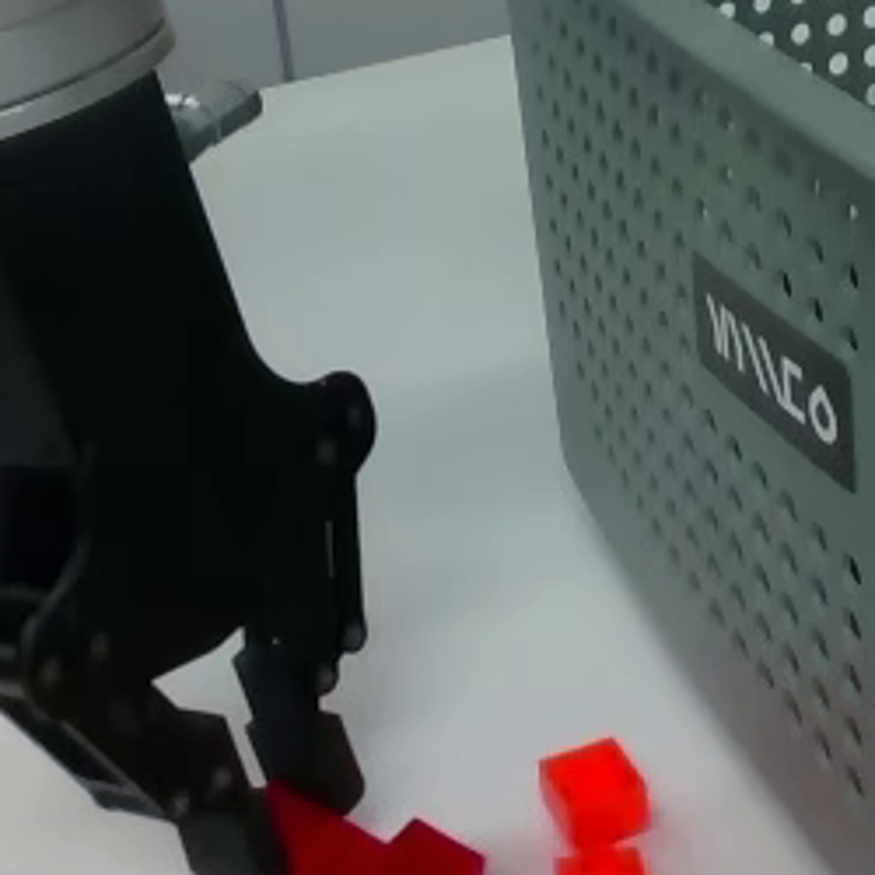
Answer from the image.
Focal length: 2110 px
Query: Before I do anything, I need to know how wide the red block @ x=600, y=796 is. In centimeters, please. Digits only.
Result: 1.7
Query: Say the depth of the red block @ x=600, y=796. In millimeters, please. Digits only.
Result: 392
